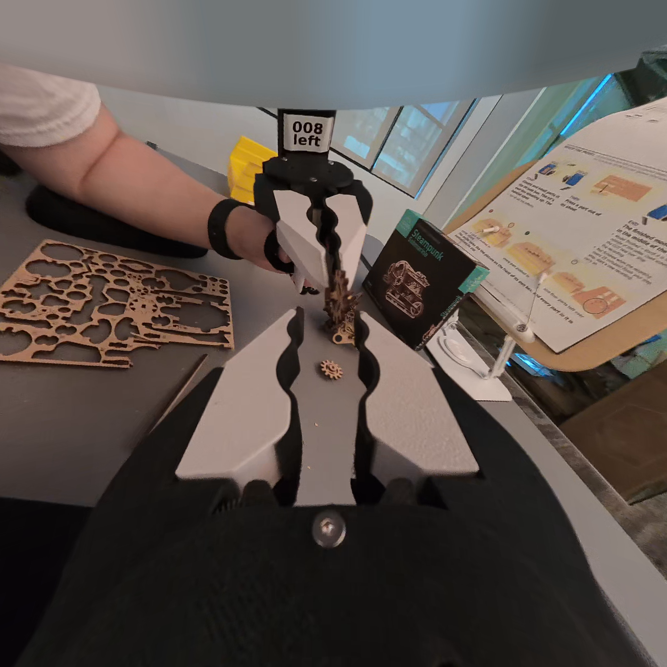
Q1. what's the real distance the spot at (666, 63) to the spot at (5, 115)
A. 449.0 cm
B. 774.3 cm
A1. A

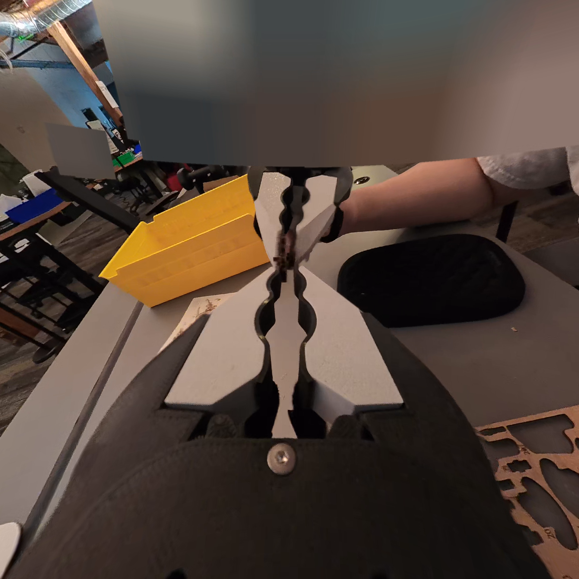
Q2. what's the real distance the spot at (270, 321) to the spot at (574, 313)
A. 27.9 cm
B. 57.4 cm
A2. A

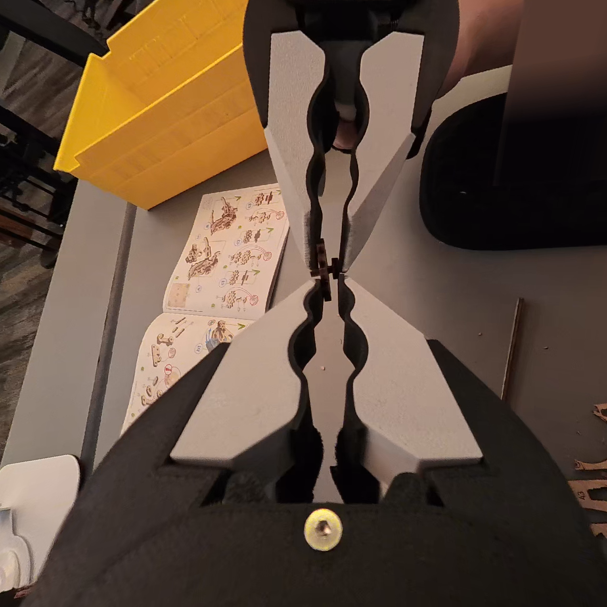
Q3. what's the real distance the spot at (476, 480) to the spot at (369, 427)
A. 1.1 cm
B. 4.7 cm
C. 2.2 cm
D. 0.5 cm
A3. C

